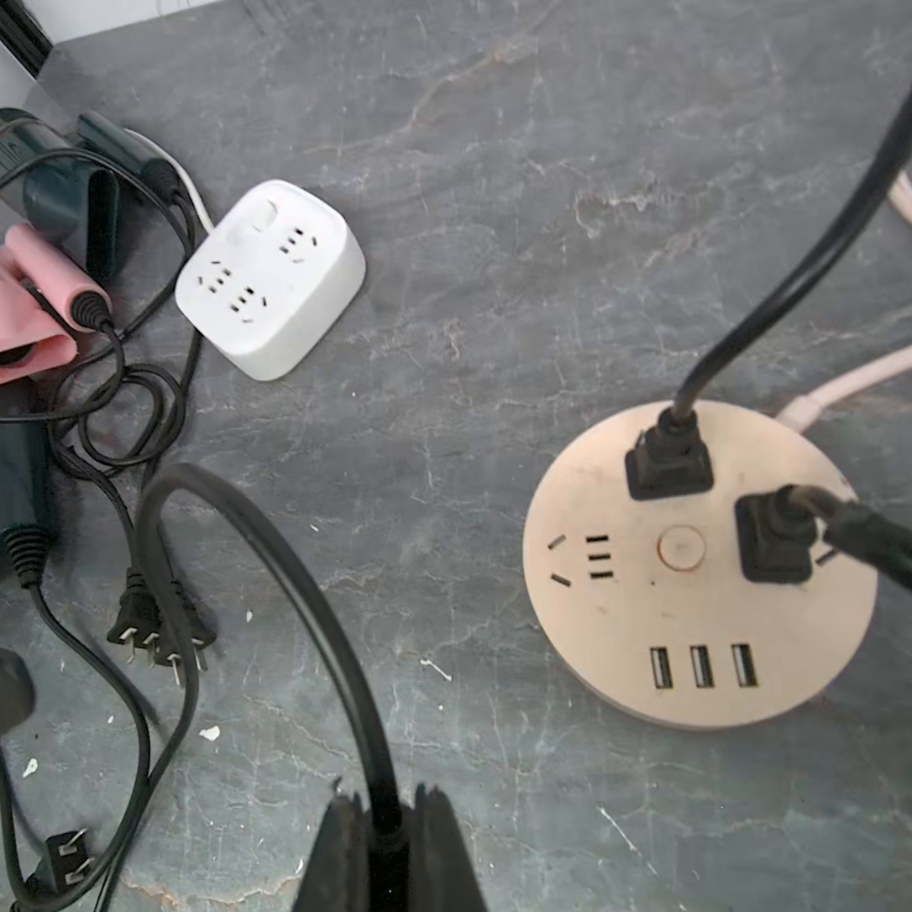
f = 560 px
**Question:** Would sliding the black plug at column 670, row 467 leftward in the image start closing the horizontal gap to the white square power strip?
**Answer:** Yes.

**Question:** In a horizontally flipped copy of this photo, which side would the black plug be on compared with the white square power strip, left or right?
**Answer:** Left.

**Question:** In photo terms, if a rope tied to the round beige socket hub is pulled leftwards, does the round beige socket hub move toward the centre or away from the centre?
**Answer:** Toward the centre.

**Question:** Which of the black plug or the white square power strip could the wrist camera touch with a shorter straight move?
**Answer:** The black plug.

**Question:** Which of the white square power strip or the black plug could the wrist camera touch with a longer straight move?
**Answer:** The white square power strip.

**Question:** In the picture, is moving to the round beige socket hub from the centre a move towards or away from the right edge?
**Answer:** Towards.

